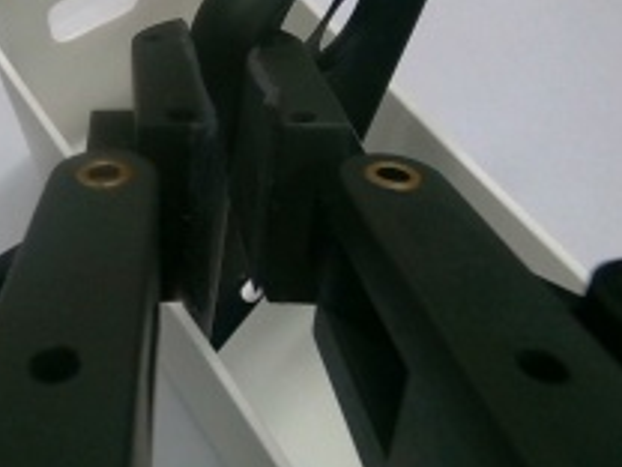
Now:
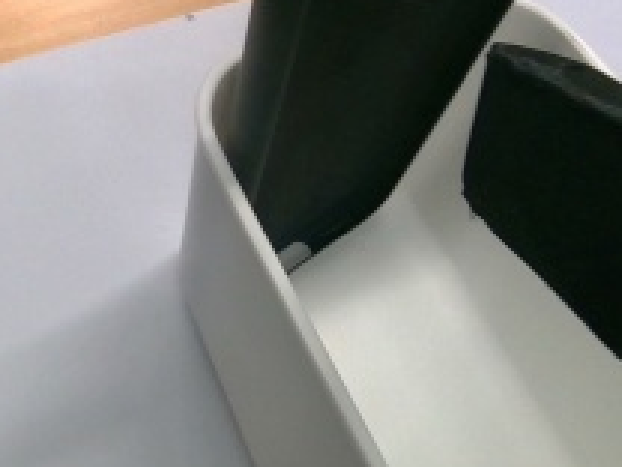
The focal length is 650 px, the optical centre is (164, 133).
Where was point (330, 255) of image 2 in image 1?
hidden
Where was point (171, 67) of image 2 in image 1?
hidden
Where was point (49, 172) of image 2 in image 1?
out of view
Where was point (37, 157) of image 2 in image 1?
out of view
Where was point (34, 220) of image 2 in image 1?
out of view
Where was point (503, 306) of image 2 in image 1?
hidden
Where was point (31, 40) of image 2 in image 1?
out of view
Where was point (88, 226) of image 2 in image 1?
out of view
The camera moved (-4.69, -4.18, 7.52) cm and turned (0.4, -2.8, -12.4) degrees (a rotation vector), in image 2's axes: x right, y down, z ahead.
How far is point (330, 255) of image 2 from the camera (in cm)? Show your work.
In image 1: hidden, so can't triangulate
Estimated depth ~ 21.7 cm
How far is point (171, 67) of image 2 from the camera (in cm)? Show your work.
In image 1: hidden, so can't triangulate
Estimated depth ~ 25.9 cm
